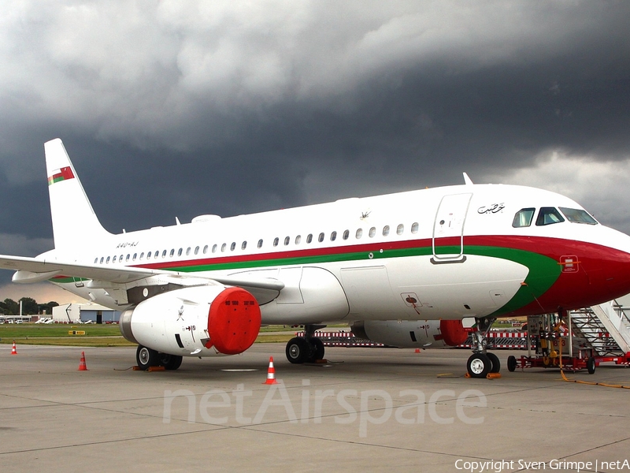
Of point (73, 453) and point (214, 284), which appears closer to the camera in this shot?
point (73, 453)

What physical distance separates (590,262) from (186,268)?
40.3 ft

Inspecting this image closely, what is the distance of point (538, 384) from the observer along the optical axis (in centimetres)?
1394

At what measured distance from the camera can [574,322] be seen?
19967 mm

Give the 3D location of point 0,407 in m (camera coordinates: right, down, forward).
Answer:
(-5.07, 2.75, 10.74)

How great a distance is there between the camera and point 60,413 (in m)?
9.99

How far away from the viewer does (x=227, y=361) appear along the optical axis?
22.5 metres

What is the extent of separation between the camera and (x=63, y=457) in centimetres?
683

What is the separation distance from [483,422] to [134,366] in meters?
13.1

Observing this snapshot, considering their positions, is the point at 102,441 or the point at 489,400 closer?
the point at 102,441

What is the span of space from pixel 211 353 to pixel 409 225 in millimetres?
5424

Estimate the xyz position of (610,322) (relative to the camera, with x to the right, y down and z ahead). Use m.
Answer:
(8.94, 2.59, 19.87)

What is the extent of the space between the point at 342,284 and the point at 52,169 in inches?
662

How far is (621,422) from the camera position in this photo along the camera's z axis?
876 cm

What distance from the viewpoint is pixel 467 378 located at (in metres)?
15.0

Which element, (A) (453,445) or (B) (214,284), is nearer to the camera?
(A) (453,445)

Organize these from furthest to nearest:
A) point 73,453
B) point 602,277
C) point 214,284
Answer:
point 214,284 → point 602,277 → point 73,453

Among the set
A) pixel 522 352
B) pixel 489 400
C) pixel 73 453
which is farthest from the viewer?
pixel 522 352

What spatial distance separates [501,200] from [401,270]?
275 centimetres

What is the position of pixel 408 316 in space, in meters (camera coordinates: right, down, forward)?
(2.31, 1.98, 16.34)

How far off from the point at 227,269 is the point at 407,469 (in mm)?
13736

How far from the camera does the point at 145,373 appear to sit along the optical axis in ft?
56.9

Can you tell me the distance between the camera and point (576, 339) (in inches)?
748
